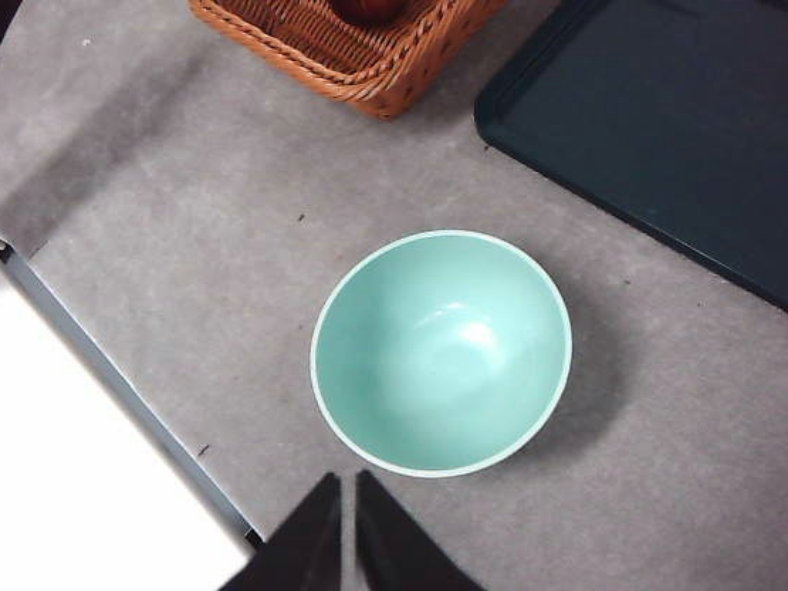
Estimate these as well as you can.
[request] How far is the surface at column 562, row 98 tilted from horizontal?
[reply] About 1°.
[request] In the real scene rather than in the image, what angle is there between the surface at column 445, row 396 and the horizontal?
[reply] About 2°.
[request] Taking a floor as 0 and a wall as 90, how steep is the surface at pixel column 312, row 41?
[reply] About 1°.
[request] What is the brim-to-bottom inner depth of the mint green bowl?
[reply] About 4.1 cm.
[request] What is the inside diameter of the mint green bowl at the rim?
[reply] About 11.4 cm.
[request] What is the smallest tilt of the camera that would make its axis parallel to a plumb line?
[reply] About 29°.
